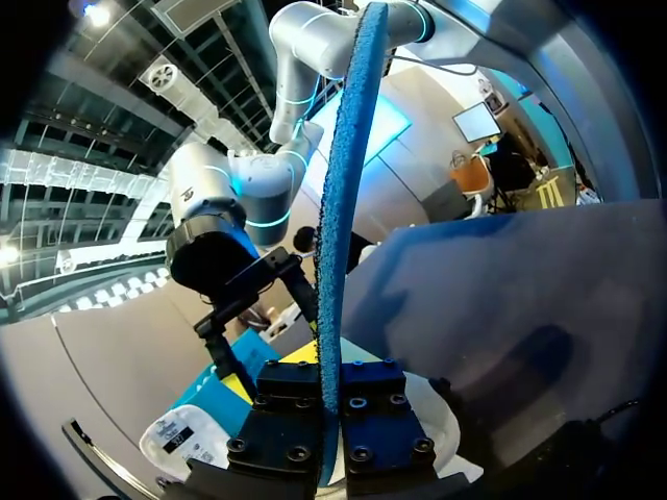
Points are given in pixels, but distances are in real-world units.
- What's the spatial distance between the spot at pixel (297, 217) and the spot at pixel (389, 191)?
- Approx. 0.989 meters
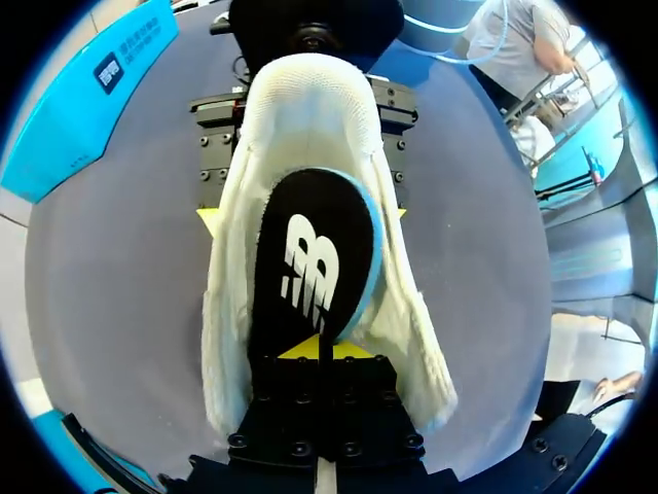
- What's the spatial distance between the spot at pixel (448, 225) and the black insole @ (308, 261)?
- Approx. 0.156 meters
